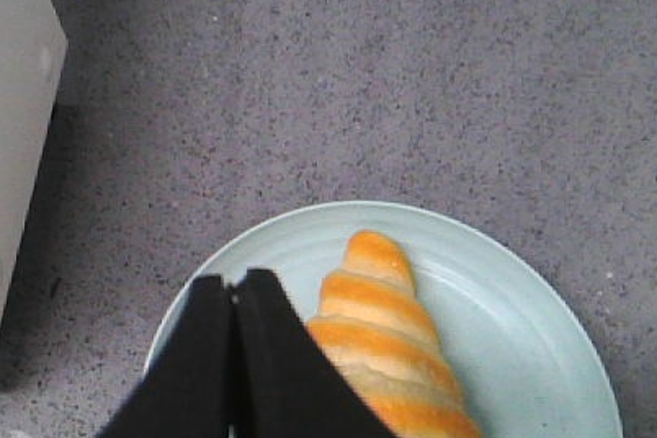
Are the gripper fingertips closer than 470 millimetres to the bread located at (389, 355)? Yes.
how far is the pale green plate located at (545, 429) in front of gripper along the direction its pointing 17.7 centimetres.
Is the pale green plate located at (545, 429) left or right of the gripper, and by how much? Right 13.3 centimetres.
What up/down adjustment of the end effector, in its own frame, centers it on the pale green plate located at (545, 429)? Down 17.6 centimetres.
